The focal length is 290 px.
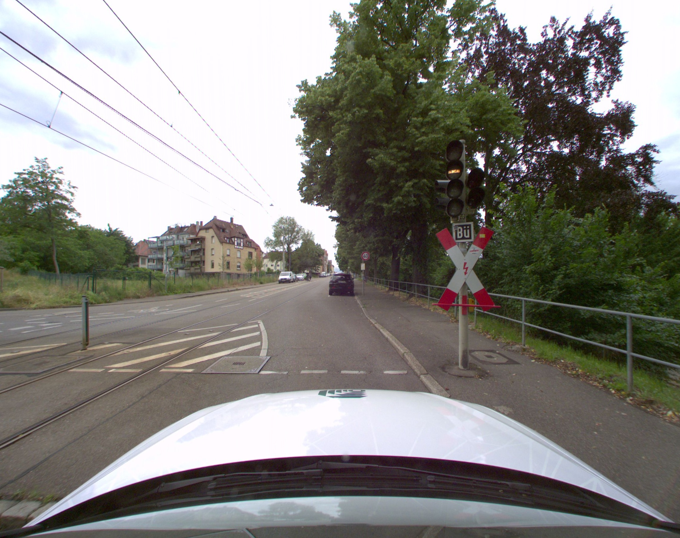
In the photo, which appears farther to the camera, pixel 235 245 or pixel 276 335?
pixel 235 245

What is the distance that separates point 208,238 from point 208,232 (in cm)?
172

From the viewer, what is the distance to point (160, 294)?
19011mm

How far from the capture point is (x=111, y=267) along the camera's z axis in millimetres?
56220

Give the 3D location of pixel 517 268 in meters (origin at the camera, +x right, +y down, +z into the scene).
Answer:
(4.79, 0.00, 7.84)

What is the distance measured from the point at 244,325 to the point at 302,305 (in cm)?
504

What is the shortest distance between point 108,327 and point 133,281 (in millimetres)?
14581

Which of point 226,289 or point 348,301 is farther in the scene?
point 226,289

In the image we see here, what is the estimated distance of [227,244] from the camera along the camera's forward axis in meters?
71.7

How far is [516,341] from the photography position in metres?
5.65

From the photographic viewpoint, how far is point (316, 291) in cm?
2485

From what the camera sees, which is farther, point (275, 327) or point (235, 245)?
point (235, 245)

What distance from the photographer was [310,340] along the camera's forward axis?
653 centimetres

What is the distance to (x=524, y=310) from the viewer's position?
260 inches

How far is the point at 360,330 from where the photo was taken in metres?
7.72

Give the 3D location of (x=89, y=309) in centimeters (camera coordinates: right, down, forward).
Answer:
(-1074, 172, 1220)

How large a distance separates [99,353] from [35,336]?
3427mm

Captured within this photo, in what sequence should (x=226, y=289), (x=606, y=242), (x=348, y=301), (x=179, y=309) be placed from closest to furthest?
1. (x=606, y=242)
2. (x=179, y=309)
3. (x=348, y=301)
4. (x=226, y=289)

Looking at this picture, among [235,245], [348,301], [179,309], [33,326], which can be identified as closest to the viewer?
[33,326]

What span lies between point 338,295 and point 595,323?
48.8 ft

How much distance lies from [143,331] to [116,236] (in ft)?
285

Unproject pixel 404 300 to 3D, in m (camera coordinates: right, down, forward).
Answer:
(3.23, 1.58, 14.50)

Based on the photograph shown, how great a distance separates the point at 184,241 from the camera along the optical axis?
77.7 meters
